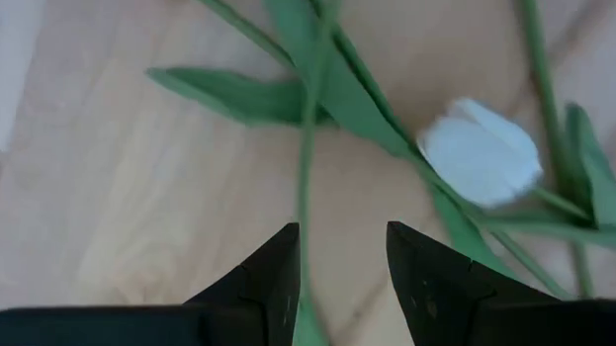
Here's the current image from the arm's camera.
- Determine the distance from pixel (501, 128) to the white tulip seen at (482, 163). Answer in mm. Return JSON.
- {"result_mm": 16}
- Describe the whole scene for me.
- Several green stems and leaves lie across a pale, wood-like surface, with one white flower on the right. The black fingers of a gripper come in from the bottom of the view. The picture is rather blurry.
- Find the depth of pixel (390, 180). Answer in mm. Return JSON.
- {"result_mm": 148}
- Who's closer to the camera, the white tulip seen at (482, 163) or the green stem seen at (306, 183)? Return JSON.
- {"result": "white tulip"}
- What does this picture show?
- It shows a black gripper over a light surface with green stems, leaves and a white flower on it.
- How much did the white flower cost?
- The photo can't tell me its price.
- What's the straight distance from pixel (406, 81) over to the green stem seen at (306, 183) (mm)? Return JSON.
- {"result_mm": 62}
